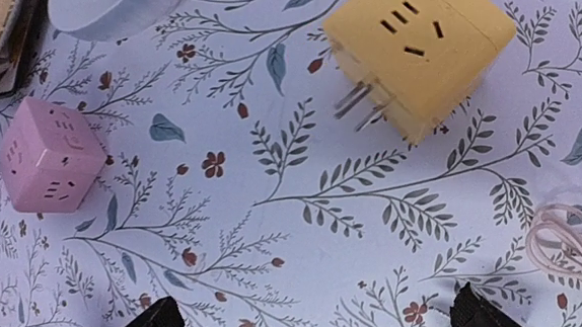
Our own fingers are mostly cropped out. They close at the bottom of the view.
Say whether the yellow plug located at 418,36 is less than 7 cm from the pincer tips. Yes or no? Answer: No
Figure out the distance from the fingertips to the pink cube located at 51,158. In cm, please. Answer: Roughly 18.9 cm
